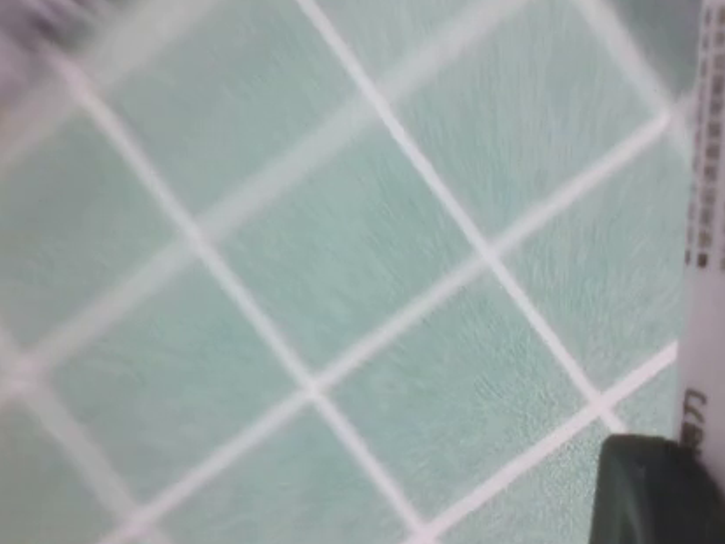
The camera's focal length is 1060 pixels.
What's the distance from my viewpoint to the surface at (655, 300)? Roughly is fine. approx. 0.22 metres
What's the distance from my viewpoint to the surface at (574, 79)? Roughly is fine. approx. 0.22 metres
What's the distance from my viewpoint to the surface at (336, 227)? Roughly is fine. approx. 0.22 metres
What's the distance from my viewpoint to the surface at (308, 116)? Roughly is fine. approx. 0.22 metres
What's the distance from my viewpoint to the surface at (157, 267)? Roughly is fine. approx. 0.22 metres
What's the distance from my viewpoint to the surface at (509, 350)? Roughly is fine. approx. 0.22 metres
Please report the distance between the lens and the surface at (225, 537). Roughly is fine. approx. 0.22 metres
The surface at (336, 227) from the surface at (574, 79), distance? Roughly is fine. approx. 0.06 metres
